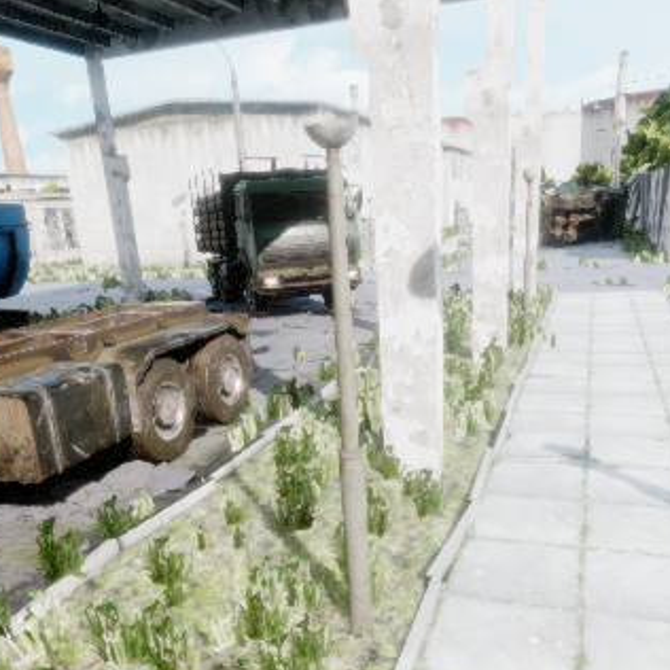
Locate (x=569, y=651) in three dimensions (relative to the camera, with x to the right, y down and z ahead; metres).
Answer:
(1.55, 2.09, 4.16)

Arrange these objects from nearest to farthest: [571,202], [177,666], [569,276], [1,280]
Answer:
1. [177,666]
2. [1,280]
3. [569,276]
4. [571,202]

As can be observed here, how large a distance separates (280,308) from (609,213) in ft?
98.3

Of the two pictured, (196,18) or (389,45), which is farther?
(196,18)

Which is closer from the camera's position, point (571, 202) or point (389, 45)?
point (389, 45)

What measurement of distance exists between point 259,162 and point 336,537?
116ft

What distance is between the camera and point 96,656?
14.6ft

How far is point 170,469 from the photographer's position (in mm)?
7869

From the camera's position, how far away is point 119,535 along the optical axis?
602 centimetres

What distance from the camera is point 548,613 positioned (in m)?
4.60

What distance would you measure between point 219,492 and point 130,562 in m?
1.60

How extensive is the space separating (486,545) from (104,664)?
3.22m

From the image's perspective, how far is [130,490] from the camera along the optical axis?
747 centimetres

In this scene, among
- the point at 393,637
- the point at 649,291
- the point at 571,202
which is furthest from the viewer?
the point at 571,202

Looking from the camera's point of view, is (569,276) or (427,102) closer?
(427,102)

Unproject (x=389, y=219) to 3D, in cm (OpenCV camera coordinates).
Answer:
(53, -106, 693)

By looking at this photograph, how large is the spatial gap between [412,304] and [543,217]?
3574 cm

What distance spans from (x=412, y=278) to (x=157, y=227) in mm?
37216

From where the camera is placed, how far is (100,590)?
17.5 feet

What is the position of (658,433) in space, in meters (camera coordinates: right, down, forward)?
(3.99, 1.26, 8.25)

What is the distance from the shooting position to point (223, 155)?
39.7 metres

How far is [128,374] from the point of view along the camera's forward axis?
7.73 metres

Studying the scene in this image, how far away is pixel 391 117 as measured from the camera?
22.2 feet
